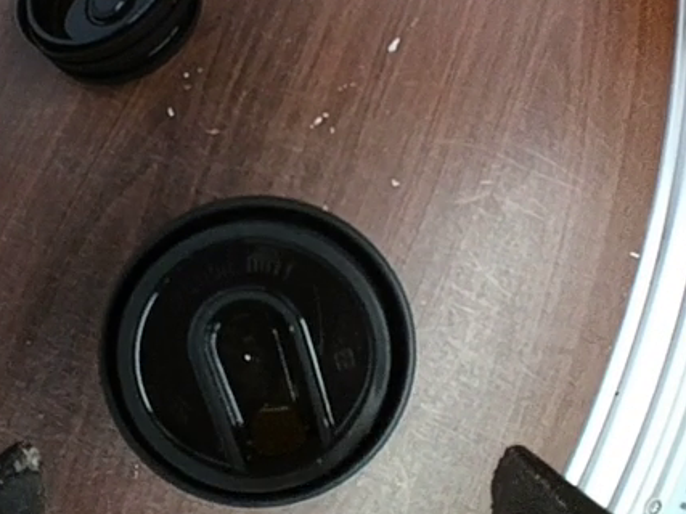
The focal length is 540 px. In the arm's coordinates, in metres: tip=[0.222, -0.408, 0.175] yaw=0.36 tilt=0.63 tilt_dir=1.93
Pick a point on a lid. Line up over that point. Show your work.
Lid: pixel (257, 347)
Where the gripper would land: (268, 434)
Offset right in the picture ≈ -0.003 m
Offset up in the picture ≈ 0.024 m
Picture right, in the arm's axes = (cos(yaw), sin(yaw)) = (cos(0.36), sin(0.36)) = (0.936, 0.352)
Picture up, in the arm's axes = (-sin(yaw), cos(yaw)) = (-0.352, 0.936)
Move = offset right * picture right + offset up * picture up = -0.003 * (0.936, 0.352) + 0.024 * (-0.352, 0.936) = (-0.011, 0.021) m
Target = tip + move = (0.222, -0.408) + (-0.011, 0.021) = (0.211, -0.387) m
Distance to move = sqrt((-0.011)^2 + 0.021^2) = 0.024 m
Lined up to begin with (within 0.02 m)? 0.024 >= 0.02, so no
